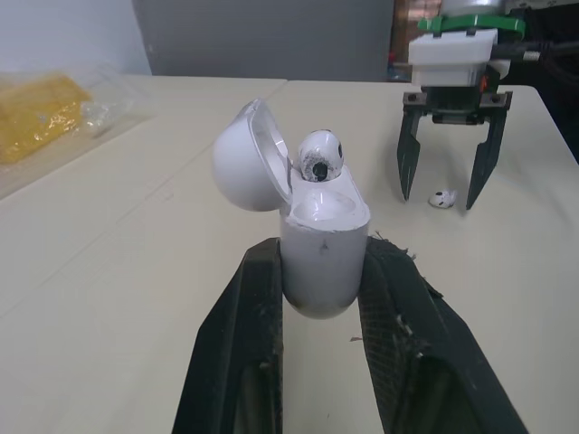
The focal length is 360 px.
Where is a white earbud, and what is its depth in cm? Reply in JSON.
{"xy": [320, 157], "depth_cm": 8.2}
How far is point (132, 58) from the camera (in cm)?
82.8
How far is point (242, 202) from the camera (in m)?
0.080
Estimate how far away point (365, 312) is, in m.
0.080
